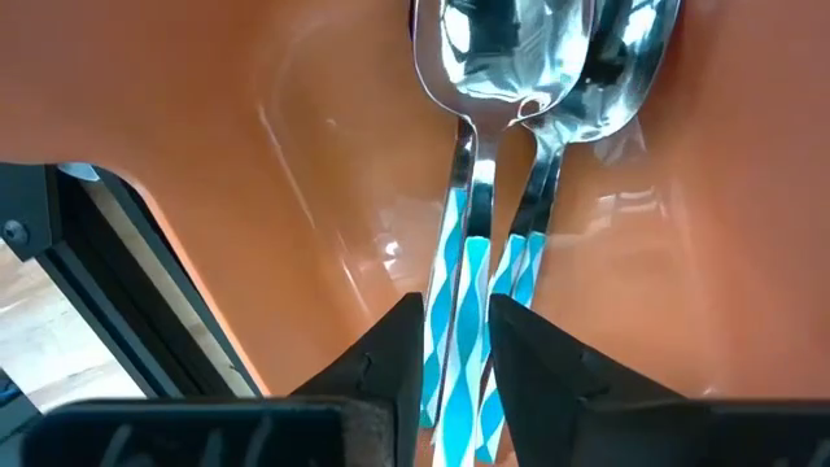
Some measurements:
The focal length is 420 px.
The Euclidean distance from the gripper fingertips to the striped handles near x=468, y=305 is 0.003 m.
